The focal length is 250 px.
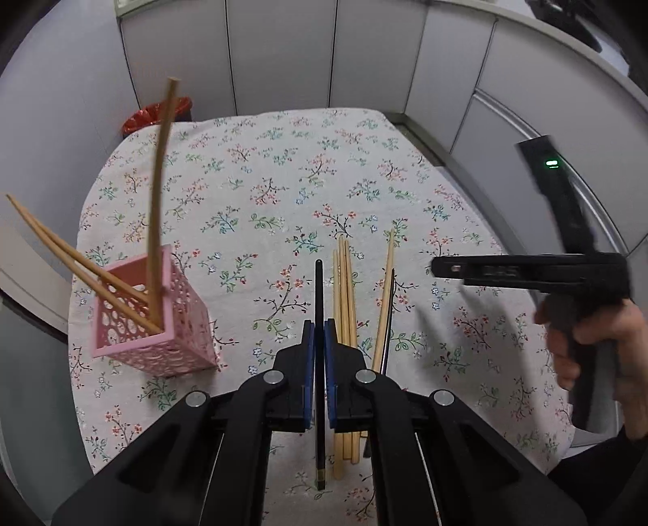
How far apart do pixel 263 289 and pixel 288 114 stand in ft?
1.312

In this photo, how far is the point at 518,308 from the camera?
9.67 inches

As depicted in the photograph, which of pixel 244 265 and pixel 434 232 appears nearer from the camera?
pixel 244 265

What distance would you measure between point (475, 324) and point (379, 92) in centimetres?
109.5

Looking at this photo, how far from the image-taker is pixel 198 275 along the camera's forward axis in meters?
0.257

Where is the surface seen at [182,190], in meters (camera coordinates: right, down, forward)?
(-0.206, -0.116, 0.324)

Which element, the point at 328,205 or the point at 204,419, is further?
the point at 328,205

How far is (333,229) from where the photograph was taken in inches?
11.85

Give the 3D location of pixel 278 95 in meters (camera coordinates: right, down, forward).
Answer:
(-0.165, -0.698, 0.825)

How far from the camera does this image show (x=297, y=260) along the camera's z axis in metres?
0.275

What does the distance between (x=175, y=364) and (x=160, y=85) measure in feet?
3.285

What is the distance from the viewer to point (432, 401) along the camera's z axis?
6.5cm

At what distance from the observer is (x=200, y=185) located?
12.96 inches

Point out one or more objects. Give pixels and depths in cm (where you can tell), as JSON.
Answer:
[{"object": "black chopstick", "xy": [319, 283]}, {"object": "red bin", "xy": [156, 115], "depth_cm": 62.1}, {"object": "floral tablecloth", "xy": [263, 194], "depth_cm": 32.6}, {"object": "pink perforated holder", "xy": [154, 319], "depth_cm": 16.7}]

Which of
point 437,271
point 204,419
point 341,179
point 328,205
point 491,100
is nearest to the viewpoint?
point 204,419

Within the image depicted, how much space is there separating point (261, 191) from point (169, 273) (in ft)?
0.692

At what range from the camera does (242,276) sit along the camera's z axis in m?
0.261

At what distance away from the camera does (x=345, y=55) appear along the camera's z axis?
0.726 metres
